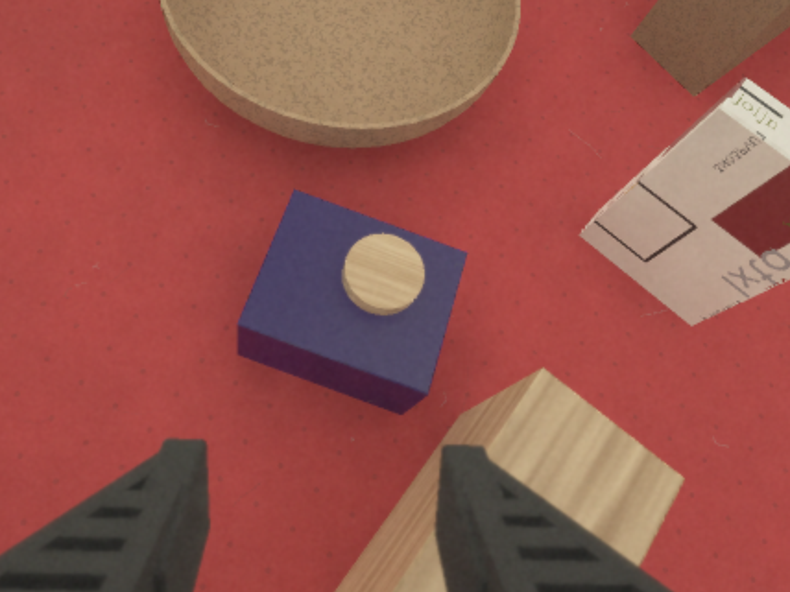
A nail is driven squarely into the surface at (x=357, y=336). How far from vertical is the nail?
0°.
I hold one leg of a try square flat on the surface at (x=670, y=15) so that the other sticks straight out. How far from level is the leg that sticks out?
0°.
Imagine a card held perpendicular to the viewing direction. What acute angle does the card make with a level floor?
24°.
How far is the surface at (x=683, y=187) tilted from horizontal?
90°.
